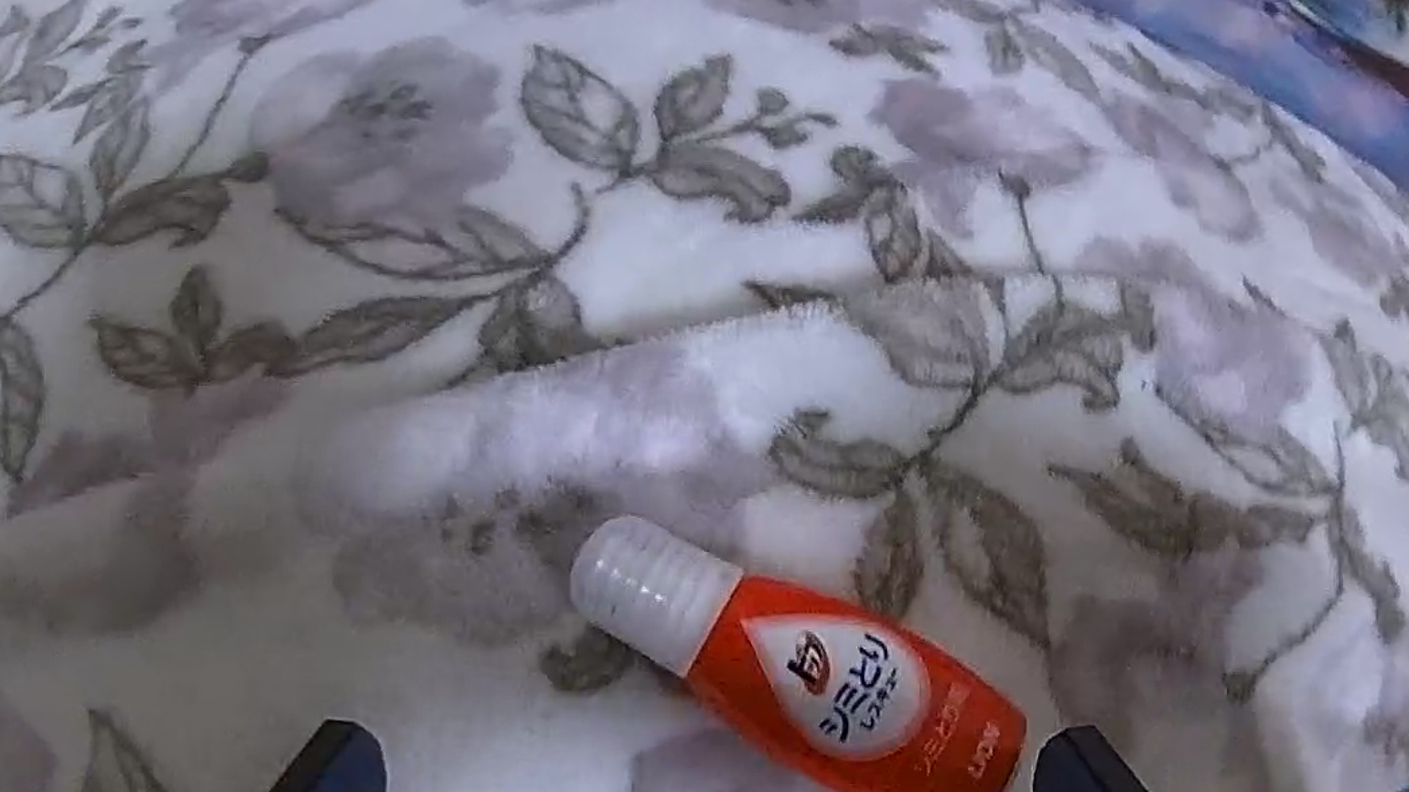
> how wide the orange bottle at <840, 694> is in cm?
2.5 cm.
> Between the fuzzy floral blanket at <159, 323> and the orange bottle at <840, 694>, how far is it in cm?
14.9 cm.
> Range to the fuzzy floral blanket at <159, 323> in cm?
14.2 cm.
